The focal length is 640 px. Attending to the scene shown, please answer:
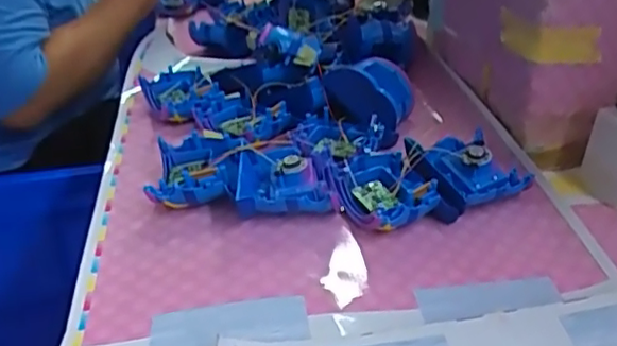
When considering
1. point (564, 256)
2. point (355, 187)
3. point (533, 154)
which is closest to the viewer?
point (564, 256)

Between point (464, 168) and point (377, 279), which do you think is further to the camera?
point (464, 168)

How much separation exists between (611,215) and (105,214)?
0.449m

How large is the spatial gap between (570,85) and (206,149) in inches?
13.61

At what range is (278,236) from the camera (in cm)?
53.7

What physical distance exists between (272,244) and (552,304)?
0.222m

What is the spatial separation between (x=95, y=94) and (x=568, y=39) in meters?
0.676

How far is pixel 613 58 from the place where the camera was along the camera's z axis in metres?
0.581

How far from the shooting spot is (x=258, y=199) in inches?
20.99

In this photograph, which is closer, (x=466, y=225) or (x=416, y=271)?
(x=416, y=271)

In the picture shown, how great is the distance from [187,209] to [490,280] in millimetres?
263

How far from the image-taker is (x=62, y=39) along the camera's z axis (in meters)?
0.822

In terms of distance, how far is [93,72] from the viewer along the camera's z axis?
3.069 feet

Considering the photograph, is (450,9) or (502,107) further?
(450,9)

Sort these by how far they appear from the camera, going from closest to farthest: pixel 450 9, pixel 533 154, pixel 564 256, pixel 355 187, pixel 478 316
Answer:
1. pixel 478 316
2. pixel 564 256
3. pixel 355 187
4. pixel 533 154
5. pixel 450 9

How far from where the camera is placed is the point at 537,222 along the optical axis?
542 millimetres

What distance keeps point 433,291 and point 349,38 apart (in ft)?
1.419

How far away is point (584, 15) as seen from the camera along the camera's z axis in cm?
55.5

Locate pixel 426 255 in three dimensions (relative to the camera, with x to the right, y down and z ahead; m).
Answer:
(0.094, 0.066, 0.508)

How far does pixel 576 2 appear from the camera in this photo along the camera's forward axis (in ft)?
1.787

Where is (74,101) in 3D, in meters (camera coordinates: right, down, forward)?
(-0.331, -0.102, 0.919)

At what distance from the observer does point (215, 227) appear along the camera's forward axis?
1.803ft

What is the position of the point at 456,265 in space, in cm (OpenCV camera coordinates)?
(11.6, 7.3, 50.0)
